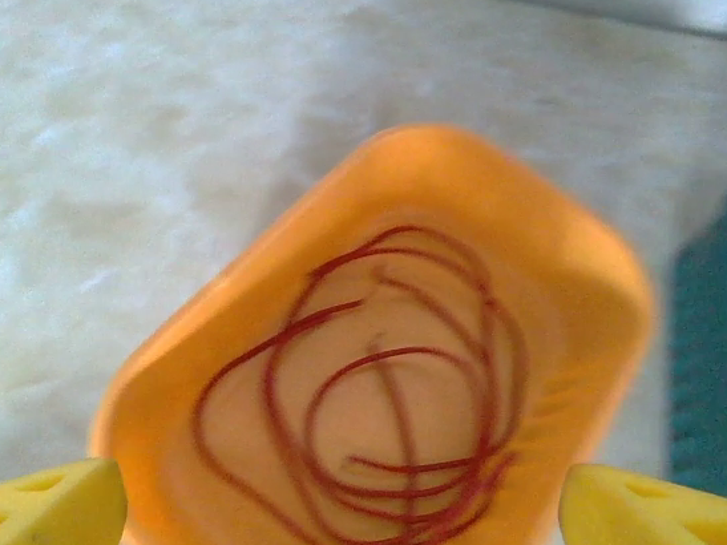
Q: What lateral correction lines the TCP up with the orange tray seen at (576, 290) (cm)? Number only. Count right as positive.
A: +12.6
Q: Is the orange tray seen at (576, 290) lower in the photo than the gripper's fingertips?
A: no
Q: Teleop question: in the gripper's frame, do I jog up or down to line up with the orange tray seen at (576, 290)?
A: down
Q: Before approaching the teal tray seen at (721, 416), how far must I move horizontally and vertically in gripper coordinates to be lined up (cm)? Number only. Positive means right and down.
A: (+17.3, +8.0)
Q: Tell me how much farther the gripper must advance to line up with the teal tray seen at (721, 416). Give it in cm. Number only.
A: 12.0
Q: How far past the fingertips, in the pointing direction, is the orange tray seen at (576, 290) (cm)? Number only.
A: 18.7
